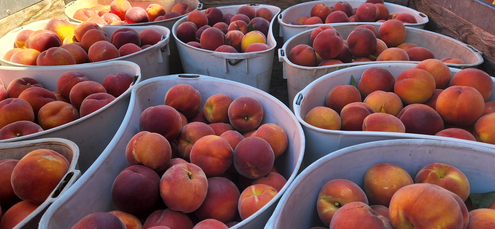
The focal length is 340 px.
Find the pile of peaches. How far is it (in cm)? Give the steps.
Position in the image: (360, 46)
Edge pixels: (291, 49), (459, 59)
Size in pixels = √((459 - 291)² + (59 - 49)²) = 168 px
Actual size ≈ 35.8 cm
Distance = focal length · actual size / size in pixels = 340 · 35.8 / 168 = 72.5 cm
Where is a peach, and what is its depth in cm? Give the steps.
Position in the image: (38, 174)
Edge pixels: (16, 194), (61, 155)
Size in pixels = √((61 - 16)² + (194 - 155)²) = 60 px
Actual size ≈ 7.7 cm
Distance = focal length · actual size / size in pixels = 340 · 7.7 / 60 = 43.6 cm
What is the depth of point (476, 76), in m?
0.54
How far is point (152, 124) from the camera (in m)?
0.50
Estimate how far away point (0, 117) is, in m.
0.55
